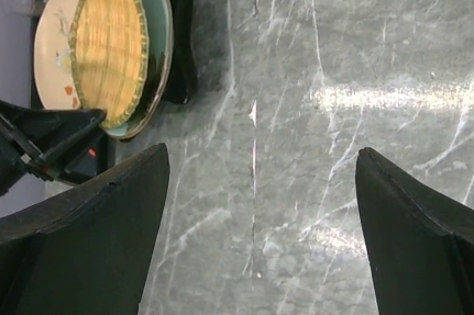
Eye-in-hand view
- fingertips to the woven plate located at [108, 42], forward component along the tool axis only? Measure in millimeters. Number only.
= 296
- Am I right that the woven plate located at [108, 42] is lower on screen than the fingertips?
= no
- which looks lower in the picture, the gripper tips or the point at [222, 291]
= the point at [222, 291]
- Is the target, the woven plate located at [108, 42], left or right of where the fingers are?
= left
